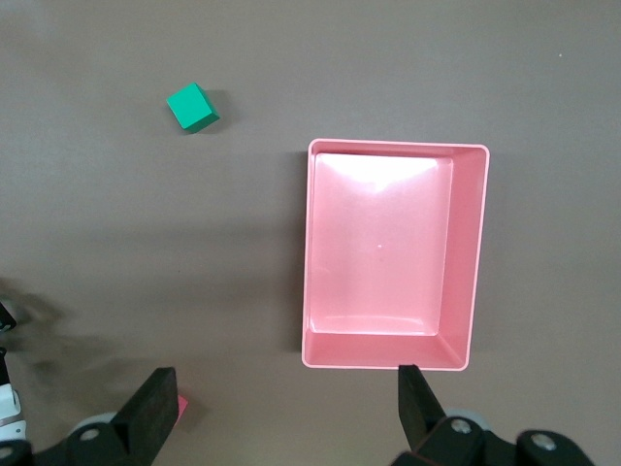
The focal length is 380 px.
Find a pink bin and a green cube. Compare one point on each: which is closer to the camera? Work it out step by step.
Pink bin: at (395, 208), depth ≈ 60.3 cm
Green cube: at (192, 109), depth ≈ 53.3 cm
Compare the depths: 53.3 < 60.3
Closer: green cube
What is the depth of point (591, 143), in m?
0.59
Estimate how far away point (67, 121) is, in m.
0.58
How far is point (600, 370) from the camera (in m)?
0.65
